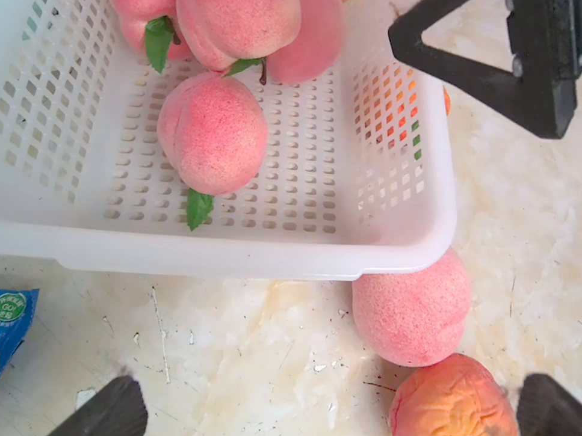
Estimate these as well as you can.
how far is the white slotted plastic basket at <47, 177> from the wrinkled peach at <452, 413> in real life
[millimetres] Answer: 272
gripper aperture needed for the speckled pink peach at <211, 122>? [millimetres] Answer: 66
